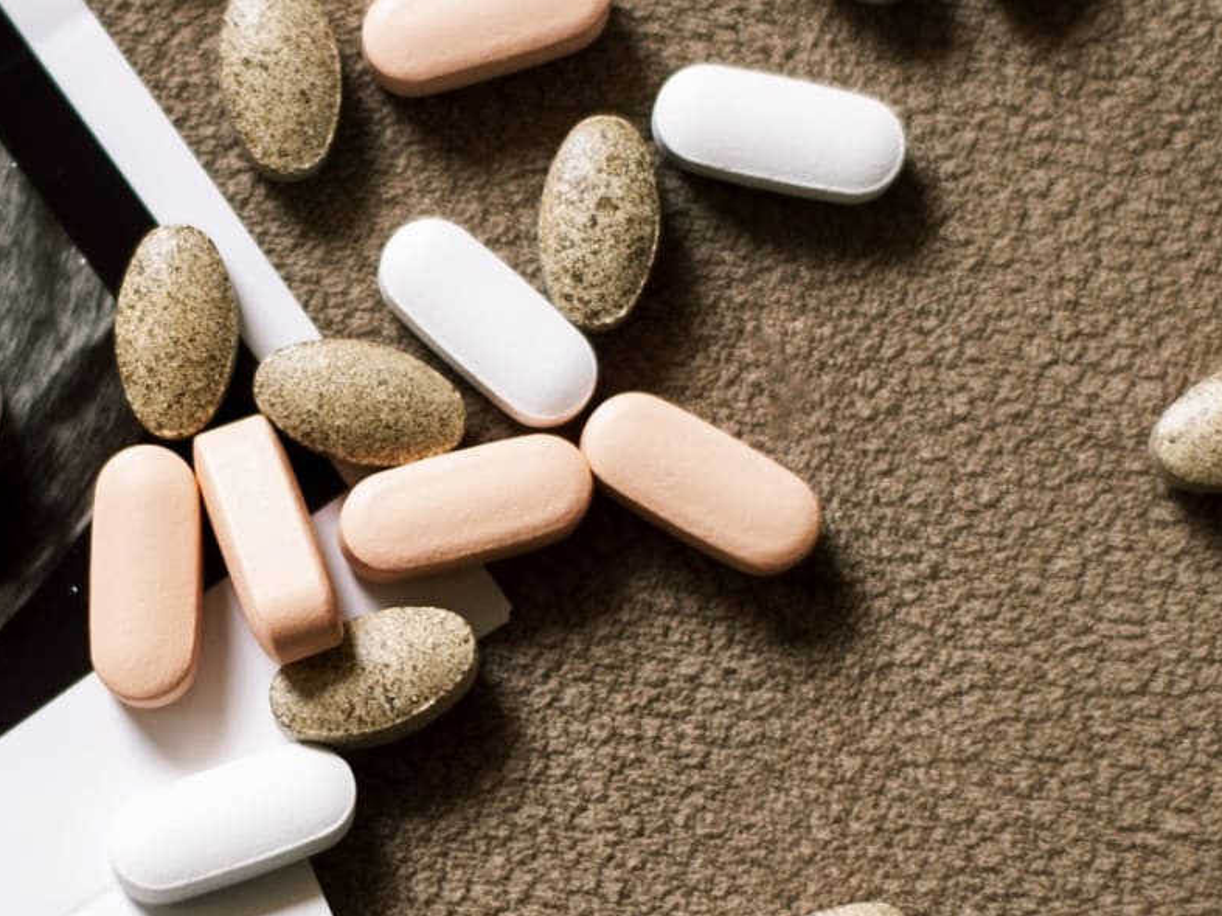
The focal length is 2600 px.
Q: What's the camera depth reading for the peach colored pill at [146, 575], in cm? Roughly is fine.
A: 20 centimetres
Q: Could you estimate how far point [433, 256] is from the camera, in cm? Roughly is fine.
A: 20 centimetres
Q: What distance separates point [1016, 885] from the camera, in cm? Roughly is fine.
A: 20 centimetres
